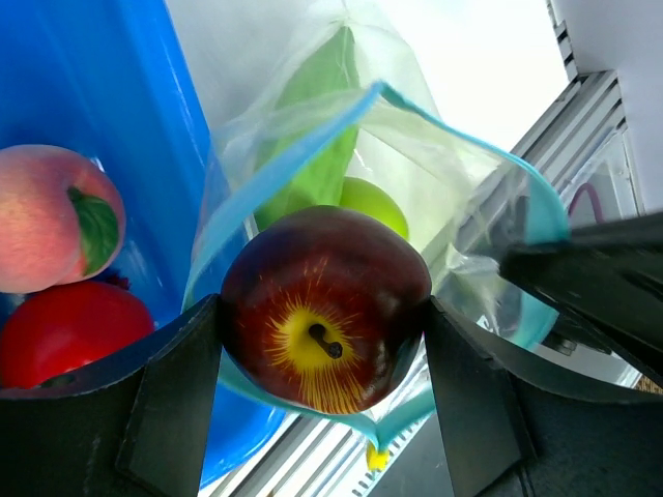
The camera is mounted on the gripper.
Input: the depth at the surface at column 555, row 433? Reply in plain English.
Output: The surface at column 555, row 433 lies at roughly 6.2 centimeters from the camera.
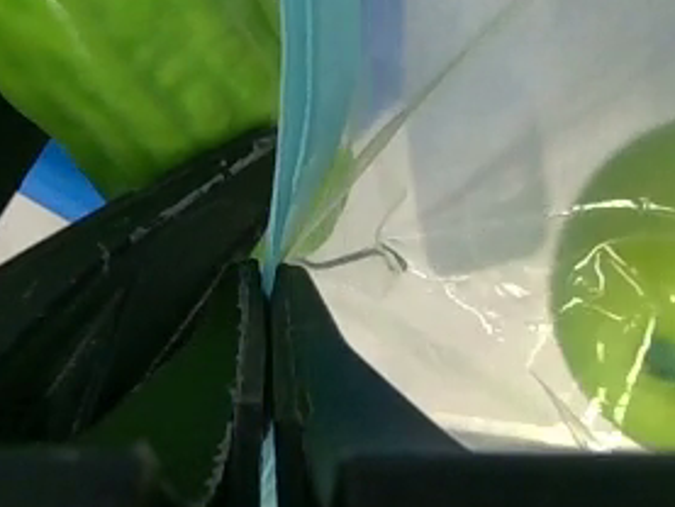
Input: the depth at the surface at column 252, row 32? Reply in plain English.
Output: The surface at column 252, row 32 lies at roughly 15.1 centimeters from the camera.
